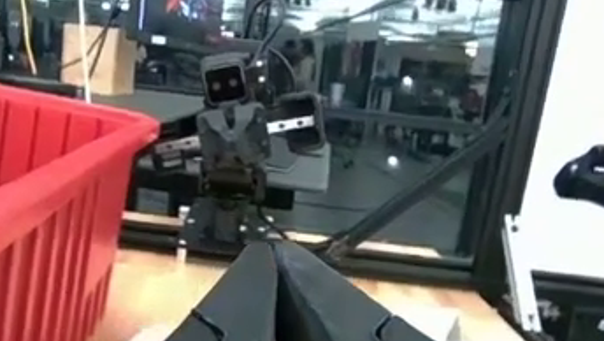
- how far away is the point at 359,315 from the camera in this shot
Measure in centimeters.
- Roughly 7.5 cm.
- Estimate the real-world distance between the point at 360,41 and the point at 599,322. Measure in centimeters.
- Close to 339.1 cm.
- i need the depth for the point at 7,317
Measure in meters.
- The point at 7,317 sits about 0.244 m away.
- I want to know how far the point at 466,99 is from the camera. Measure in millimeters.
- I'd estimate 4255 mm.
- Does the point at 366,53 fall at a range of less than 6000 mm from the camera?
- yep
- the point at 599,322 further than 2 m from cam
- nope
